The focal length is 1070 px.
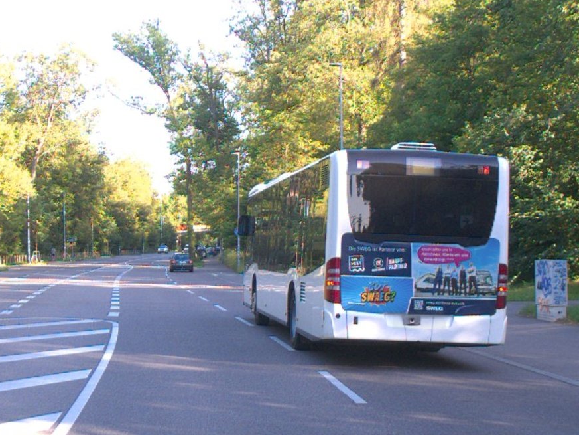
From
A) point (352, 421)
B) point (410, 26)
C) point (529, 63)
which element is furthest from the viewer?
point (410, 26)

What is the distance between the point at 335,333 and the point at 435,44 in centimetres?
4730

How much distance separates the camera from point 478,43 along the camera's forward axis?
5619 cm

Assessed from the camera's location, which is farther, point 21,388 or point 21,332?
point 21,332

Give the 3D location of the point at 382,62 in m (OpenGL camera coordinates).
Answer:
(6.30, 10.05, -74.57)

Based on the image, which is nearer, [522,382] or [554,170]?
[522,382]

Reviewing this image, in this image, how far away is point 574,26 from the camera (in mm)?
43809

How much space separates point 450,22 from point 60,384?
4818 centimetres

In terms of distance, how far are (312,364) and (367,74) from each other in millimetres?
66318

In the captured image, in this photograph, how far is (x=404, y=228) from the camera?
13.9 meters

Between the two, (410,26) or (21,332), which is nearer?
(21,332)

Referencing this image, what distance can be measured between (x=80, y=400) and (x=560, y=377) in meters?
6.37

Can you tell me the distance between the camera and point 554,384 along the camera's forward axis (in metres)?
13.4

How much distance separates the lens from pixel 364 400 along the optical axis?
37.7 feet

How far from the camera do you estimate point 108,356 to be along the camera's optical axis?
49.6ft

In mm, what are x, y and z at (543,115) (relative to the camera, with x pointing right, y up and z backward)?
(10337, 3933, -45178)

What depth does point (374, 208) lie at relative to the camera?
1393 cm

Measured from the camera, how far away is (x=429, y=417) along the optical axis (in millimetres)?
10256

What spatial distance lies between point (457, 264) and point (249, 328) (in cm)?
818

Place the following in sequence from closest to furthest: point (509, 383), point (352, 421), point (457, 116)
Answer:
point (352, 421), point (509, 383), point (457, 116)

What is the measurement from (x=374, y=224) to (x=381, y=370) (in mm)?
1959

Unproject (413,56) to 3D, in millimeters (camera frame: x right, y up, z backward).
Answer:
(6898, 8591, -61535)

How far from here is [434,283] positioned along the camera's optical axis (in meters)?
14.0
